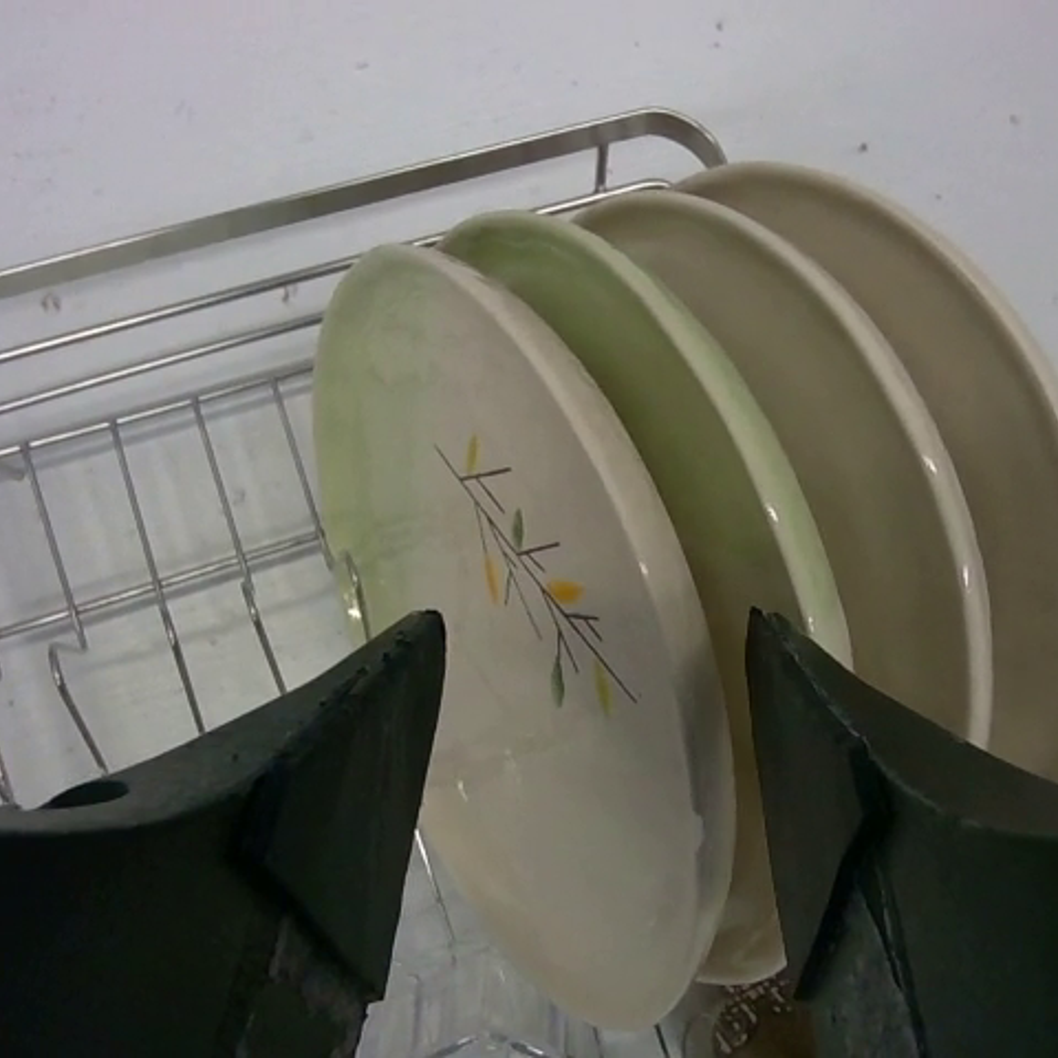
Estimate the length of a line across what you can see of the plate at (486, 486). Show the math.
True span ≈ 18.0 cm
Opposite edges: (408, 248), (660, 1017)
Apparent span = √((660 − 408)² + (1017 − 248)²) = 809 px
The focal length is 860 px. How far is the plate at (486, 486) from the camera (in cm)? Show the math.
Depth = focal length × true span / apparent span = 860 × 18.0 / 809 = 19.1 cm
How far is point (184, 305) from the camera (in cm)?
28.6
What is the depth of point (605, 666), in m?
0.179
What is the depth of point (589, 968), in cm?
21.8
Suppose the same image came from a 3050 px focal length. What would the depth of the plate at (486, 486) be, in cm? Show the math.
Depth = focal length × true span / apparent span = 3050 × 18.0 / 809 = 67.9 cm
